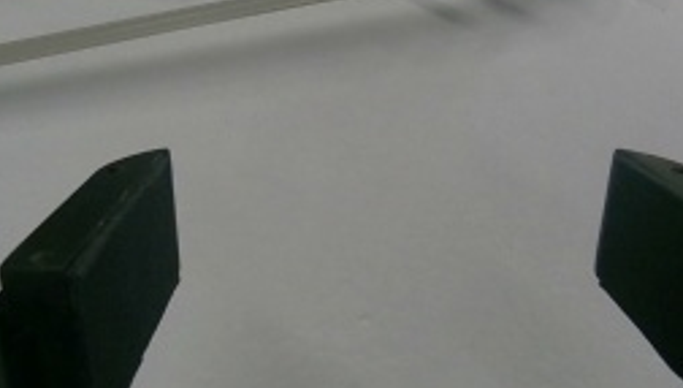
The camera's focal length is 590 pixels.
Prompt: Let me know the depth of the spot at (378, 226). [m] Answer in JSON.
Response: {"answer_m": 0.216}

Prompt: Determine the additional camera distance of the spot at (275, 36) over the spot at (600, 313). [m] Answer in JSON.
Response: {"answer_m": 0.056}

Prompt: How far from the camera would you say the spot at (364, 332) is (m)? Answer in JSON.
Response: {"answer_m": 0.199}

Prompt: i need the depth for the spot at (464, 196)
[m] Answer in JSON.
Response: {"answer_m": 0.223}

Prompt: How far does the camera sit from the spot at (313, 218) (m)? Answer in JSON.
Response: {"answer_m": 0.217}

